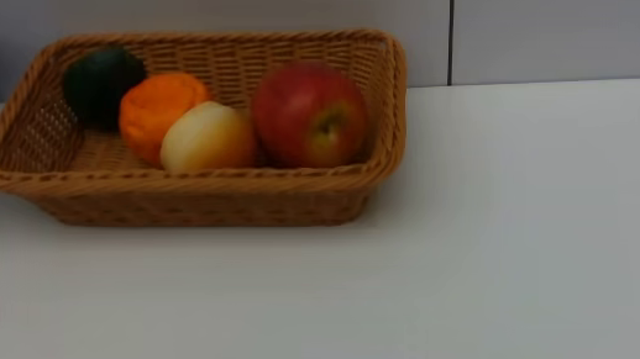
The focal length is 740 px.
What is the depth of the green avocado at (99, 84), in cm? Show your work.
True span ≈ 7.0 cm
Opposite edges: (79, 121), (121, 47)
Apparent span = √((121 - 79)² + (121 - 47)²) = 85 px
Distance = focal length × true span / apparent span = 740 × 7.0 / 85 = 60.9 cm
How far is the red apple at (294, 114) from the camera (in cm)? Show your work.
True span ≈ 8.4 cm
Opposite edges: (252, 114), (367, 114)
Apparent span = 367 - 252 = 115 px
Distance = focal length × true span / apparent span = 740 × 8.4 / 115 = 54.1 cm
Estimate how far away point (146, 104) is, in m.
0.55
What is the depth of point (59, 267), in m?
0.54
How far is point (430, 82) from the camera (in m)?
0.68
